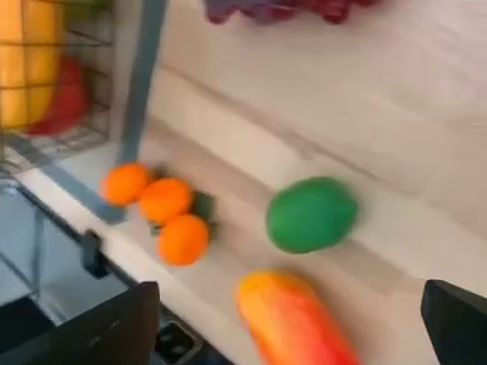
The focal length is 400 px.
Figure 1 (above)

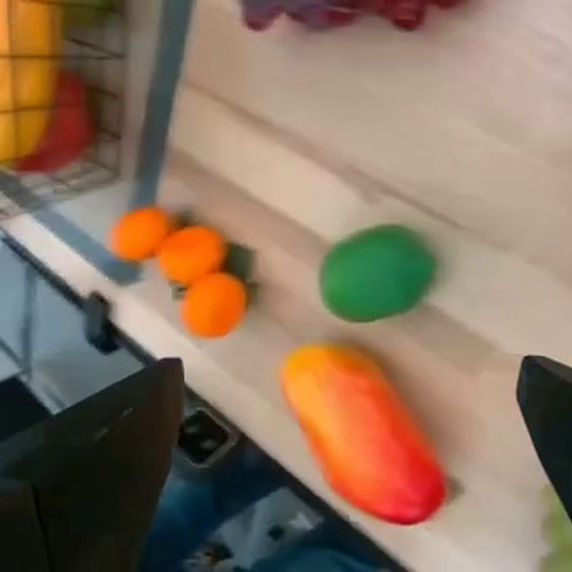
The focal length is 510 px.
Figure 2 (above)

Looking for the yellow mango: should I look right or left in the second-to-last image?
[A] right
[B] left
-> B
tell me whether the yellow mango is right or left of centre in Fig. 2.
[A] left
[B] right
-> A
